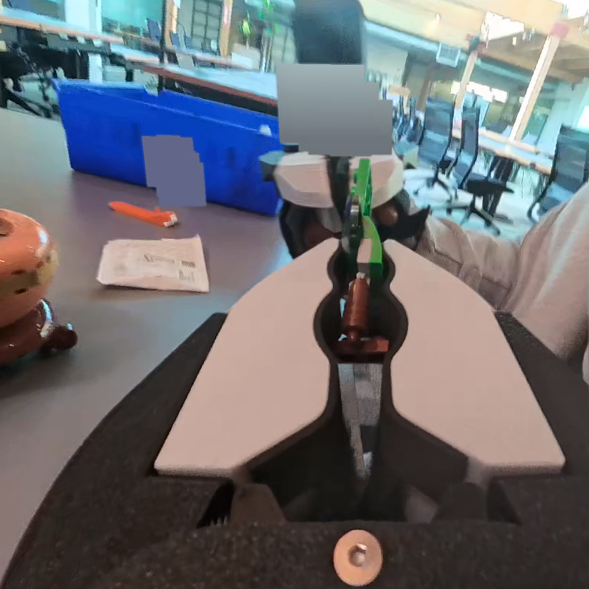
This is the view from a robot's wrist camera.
camera to the blue bin at [118, 133] distance pls -> 52.8cm or so.
Say whether pixel [223, 155] sits closer to the lens than pixel [342, 345] does. -> nope
How far into the scene is the brick-built plant stem at [364, 207], counting from the camera? -> Roughly 12.2cm from the viewpoint.
Camera-to-pixel [59, 32] range? -> The depth is 289.6cm.
is pixel [225, 381] closer than 16cm to the camera -> yep
